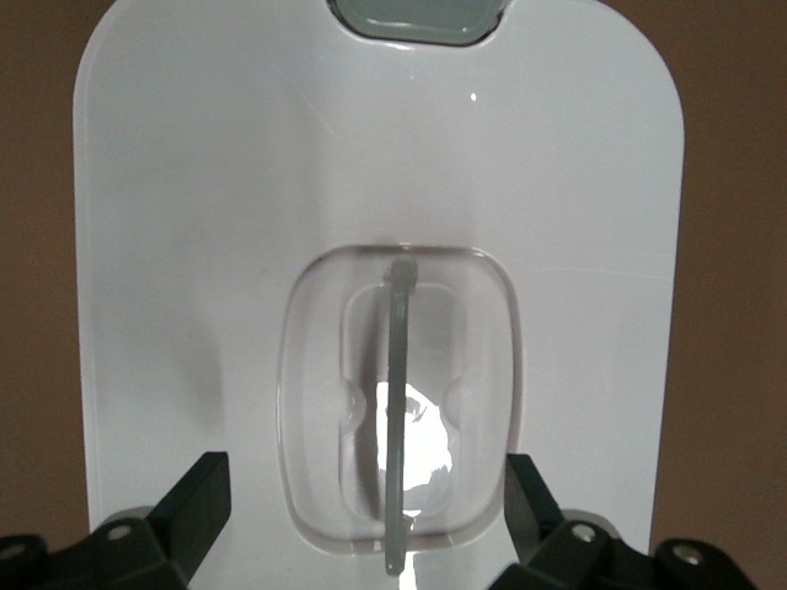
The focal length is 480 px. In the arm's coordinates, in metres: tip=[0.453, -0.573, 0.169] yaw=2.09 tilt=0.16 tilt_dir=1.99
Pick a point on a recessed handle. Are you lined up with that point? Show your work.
Recessed handle: at (401, 419)
Where the gripper would land: (361, 454)
Error right in the picture ≈ 0.016 m
Error up in the picture ≈ 0.013 m
Picture right, in the arm's axes = (cos(yaw), sin(yaw)) = (cos(2.09), sin(2.09)) = (-0.496, 0.868)
Picture up, in the arm's axes = (-sin(yaw), cos(yaw)) = (-0.868, -0.496)
Move = error right × picture right + error up × picture up = 0.016 × (-0.496, 0.868) + 0.013 × (-0.868, -0.496) = (-0.019, 0.007) m
Goal = tip + move = (0.453, -0.573) + (-0.019, 0.007) = (0.434, -0.566) m
Distance to move = √((-0.019)² + 0.007²) = 0.02025 m
Lined up (within 0.02 m)? 0.02025 ≥ 0.02, so no
